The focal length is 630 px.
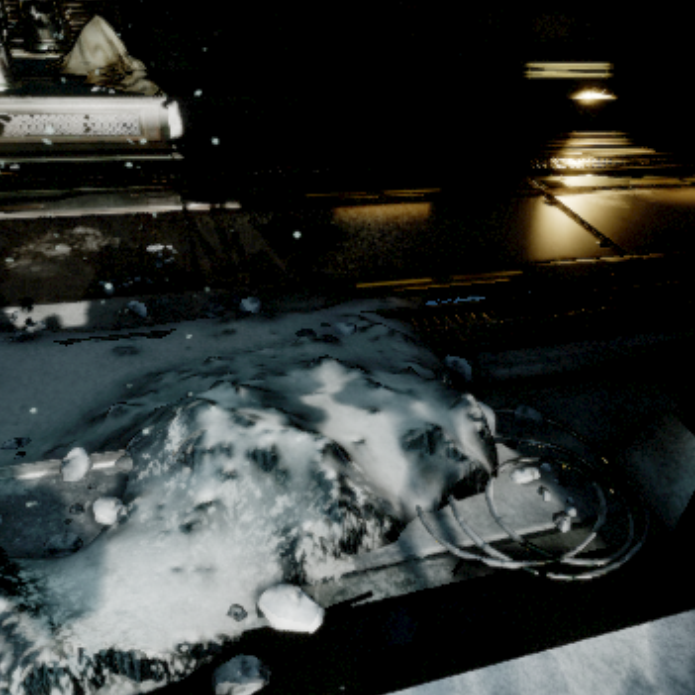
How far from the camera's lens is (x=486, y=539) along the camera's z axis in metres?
2.30

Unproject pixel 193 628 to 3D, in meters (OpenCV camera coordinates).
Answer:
(-0.46, 0.85, 1.90)

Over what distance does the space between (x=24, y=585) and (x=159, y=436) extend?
72 centimetres

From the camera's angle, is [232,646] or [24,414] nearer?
[232,646]

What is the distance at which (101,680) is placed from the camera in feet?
5.78

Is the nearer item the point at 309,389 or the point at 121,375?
the point at 309,389

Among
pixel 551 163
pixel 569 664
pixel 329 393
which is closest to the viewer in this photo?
pixel 569 664

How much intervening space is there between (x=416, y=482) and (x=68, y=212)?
4259mm

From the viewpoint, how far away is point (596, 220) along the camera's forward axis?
6.00 m

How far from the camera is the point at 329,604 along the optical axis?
80.8 inches

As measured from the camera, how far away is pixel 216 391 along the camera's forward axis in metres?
2.68

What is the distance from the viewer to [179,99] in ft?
22.8

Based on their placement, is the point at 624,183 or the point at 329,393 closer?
the point at 329,393

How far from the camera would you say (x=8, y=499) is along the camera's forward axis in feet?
7.70

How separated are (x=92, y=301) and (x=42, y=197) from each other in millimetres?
2086

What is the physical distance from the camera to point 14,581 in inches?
75.5

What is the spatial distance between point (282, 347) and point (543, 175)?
4.57m

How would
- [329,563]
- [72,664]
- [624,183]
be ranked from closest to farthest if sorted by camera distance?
[72,664] → [329,563] → [624,183]

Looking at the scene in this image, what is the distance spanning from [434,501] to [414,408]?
1.42 feet

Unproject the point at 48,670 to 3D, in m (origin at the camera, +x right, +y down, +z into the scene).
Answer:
(-0.78, 0.85, 1.67)

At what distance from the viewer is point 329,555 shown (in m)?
2.15

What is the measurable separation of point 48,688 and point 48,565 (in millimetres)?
489

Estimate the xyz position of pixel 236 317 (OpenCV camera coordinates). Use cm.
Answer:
(-70, -18, 406)
